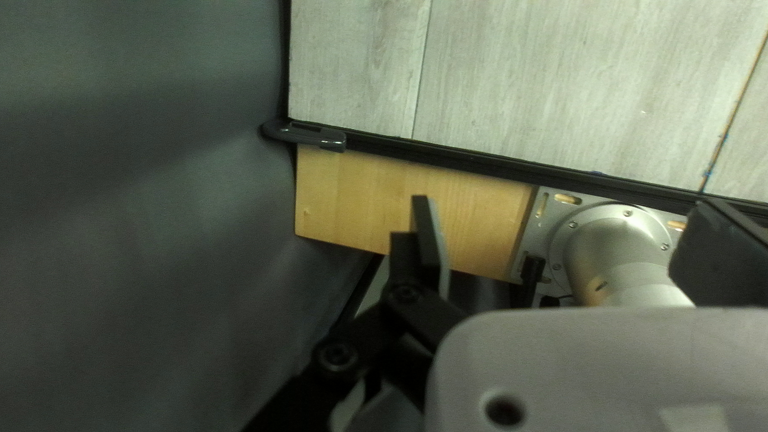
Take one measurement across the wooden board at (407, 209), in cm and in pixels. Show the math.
Real size ≈ 29.0 cm
Endpoints: (297, 186), (521, 233)
Apparent size = √((521 − 297)² + (233 − 186)²) = 229 px
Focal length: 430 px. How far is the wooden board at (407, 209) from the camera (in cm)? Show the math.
Depth = focal length × real size / apparent size = 430 × 29.0 / 229 = 54.5 cm
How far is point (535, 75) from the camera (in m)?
0.450
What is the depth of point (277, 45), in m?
0.501
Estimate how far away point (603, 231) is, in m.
0.434
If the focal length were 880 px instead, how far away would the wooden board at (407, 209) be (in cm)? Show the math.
Depth = focal length × real size / apparent size = 880 × 29.0 / 229 = 111.4 cm
